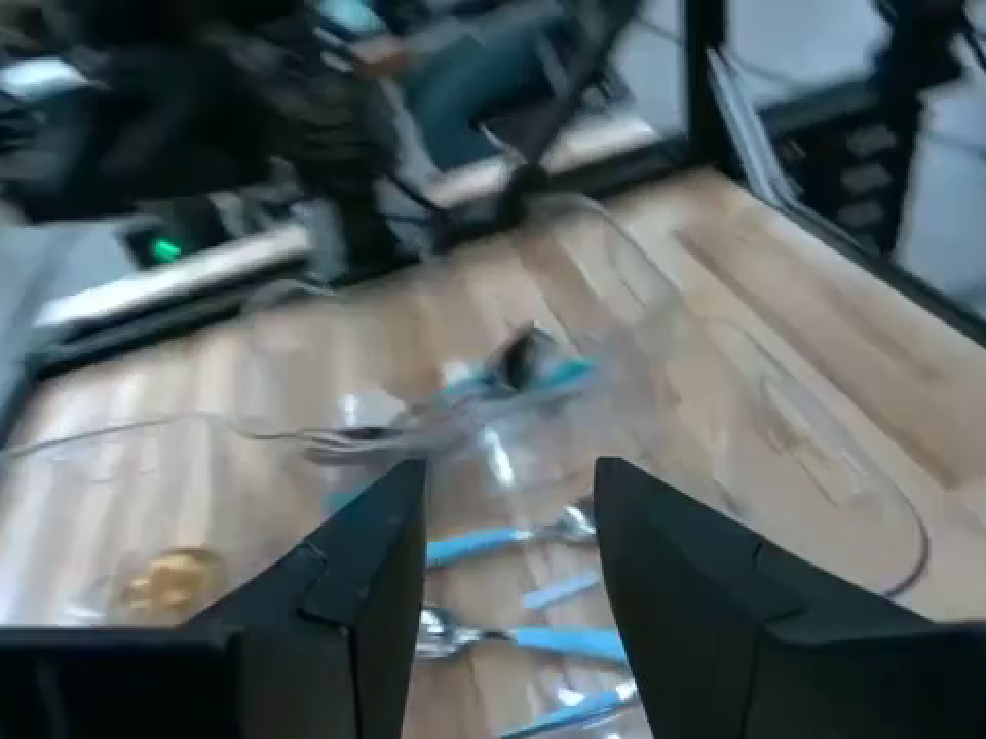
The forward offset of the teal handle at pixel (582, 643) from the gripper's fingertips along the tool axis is 6.7in.
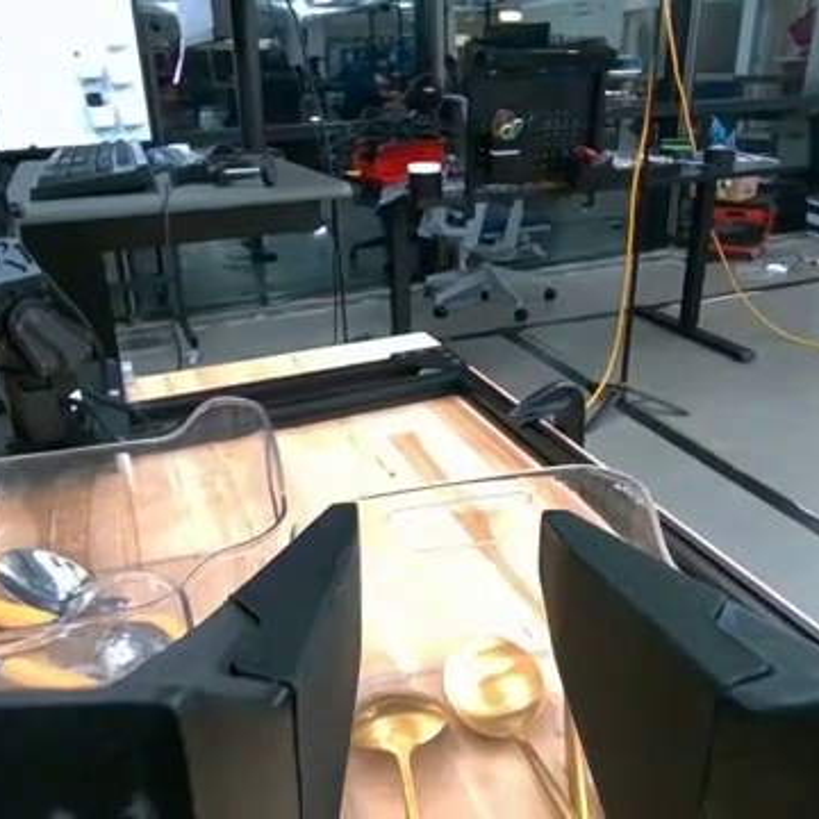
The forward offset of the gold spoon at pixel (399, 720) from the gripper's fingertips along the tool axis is 7.0in.
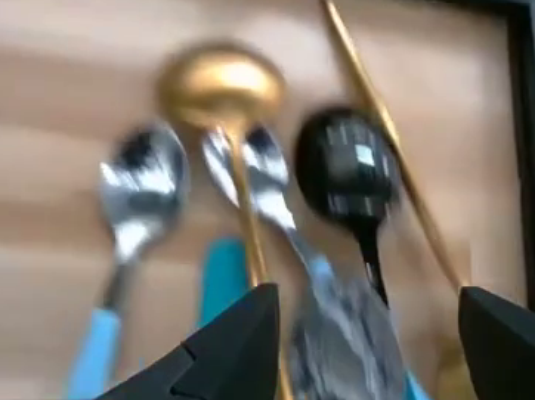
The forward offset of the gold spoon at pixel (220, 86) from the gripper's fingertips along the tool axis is 4.2in.
